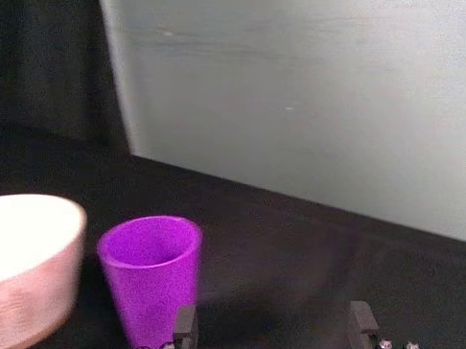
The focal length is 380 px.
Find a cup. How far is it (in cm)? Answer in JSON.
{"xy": [150, 253], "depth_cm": 28.7}
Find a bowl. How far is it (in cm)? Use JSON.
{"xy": [11, 248], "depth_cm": 32.7}
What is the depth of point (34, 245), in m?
0.330
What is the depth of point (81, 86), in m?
0.930
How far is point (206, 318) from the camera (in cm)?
31.1
